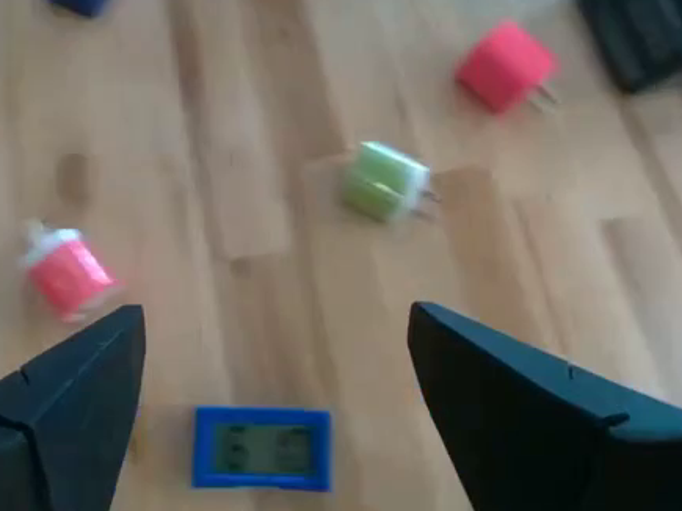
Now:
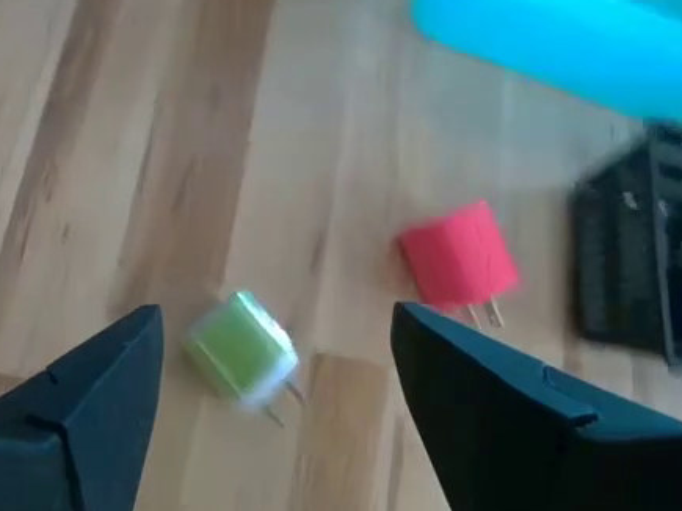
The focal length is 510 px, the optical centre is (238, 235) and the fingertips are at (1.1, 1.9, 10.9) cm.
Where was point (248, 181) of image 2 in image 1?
[332, 78]
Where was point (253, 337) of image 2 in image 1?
[389, 166]
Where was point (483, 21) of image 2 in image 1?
out of view
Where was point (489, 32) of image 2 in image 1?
out of view
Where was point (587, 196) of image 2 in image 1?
out of view
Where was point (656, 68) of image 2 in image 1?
out of view
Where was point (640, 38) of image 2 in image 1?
out of view
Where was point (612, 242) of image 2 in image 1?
[623, 15]
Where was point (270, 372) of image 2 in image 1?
[411, 185]
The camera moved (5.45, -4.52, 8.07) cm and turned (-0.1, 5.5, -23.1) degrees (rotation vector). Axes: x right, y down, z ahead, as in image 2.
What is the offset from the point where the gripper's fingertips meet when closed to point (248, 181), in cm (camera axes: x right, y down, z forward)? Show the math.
Match in image 1: (332, 78)
Lens distortion: small
With the camera's turn undone = (332, 78) rotated by (0.1, -5.5, 23.1) degrees = (336, 119)
Shift in x = 336 - 248 = 88 px
Pixels from centre = 336 - 238 = 98 px
Depth = (focal length * move right - pixels from centre * move ahead) / shift = (510 * 5.45 - 98 * 8.07) / 88 = (2779.5 - 790.86) / 88 = 1988.64 / 88 = 22.6 cm
Right of the camera = (x - centre x) * depth / focal length = (248 - 238) * 22.6 / 510 = 0.4 cm
Down from the camera = (y - centre y) * depth / focal length = (181 - 235) * 22.6 / 510 = -2.4 cm
Offset = (right, down, depth) - fingertips = (0.4, -2.4, 22.6) - (1.1, 1.9, 10.9) = (-0.7, -4.3, 11.7) cm
If I closed now, would that point be between the fingertips? no
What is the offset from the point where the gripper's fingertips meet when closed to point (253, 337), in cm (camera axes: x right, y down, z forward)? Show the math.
Match in image 1: (389, 166)
Lens distortion: small
With the camera's turn undone = (389, 166) rotated by (0.1, -5.5, 23.1) degrees = (353, 220)
Shift in y = 220 - 337 = -117 px
Pixels from centre = 220 - 235 = -15 px
Depth = (focal length * move down - pixels from centre * move ahead) / shift = (510 * (-4.52) - (-15) * 8.07) / (-117) = (-2305.2 - (-121.05)) / (-117) = -2184.15 / (-117) = 18.7 cm
Right of the camera = (x - centre x) * depth / focal length = (253 - 238) * 18.7 / 510 = 0.6 cm
Down from the camera = (y - centre y) * depth / focal length = (337 - 235) * 18.7 / 510 = 3.7 cm
Offset = (right, down, depth) - fingertips = (0.6, 3.7, 18.7) - (1.1, 1.9, 10.9) = (-0.5, 1.8, 7.8) cm
If I closed now, would that point be between the fingertips? no
